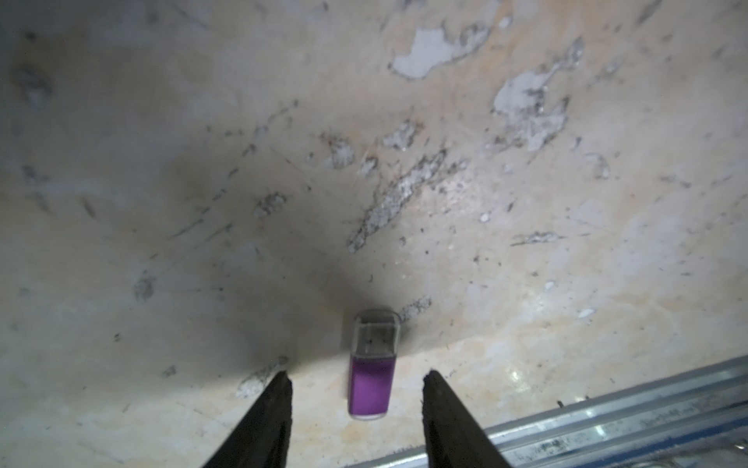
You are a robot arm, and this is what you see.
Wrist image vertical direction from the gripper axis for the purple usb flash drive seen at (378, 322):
up
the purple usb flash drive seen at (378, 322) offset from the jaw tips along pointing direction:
0.7 cm
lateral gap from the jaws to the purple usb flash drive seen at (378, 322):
0.4 cm to the right
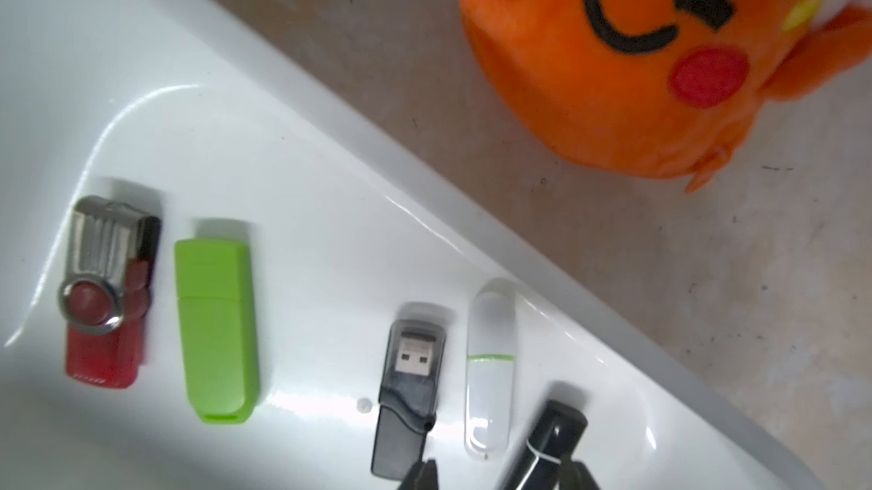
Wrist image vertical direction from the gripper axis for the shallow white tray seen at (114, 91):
up
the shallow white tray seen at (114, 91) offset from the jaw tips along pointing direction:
5.8 cm
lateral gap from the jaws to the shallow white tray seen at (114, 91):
11.0 cm to the left
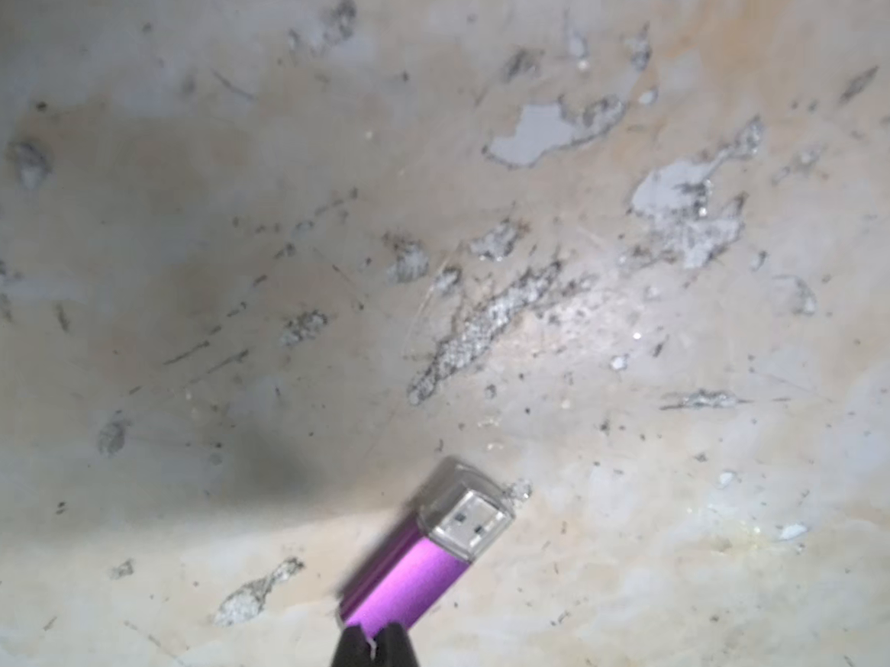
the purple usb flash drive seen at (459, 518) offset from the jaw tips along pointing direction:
2.7 cm
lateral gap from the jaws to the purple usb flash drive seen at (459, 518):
1.5 cm to the right
